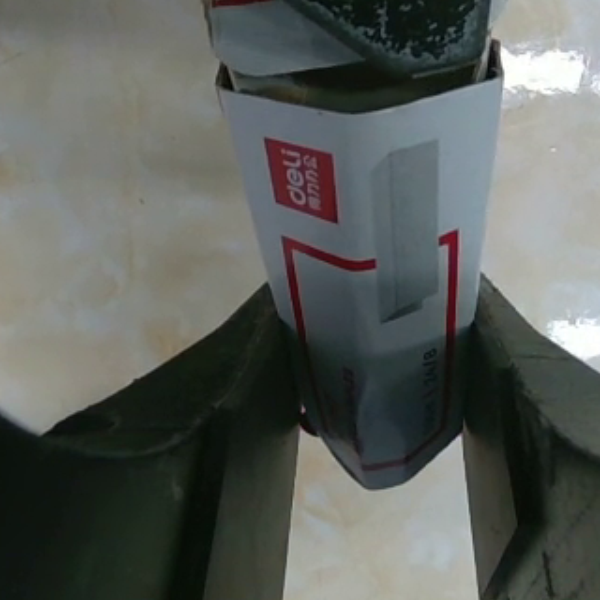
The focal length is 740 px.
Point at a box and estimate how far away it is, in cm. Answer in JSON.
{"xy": [362, 165], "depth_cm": 8.4}
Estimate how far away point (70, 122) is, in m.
0.17
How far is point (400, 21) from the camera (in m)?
0.08
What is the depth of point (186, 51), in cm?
16.8
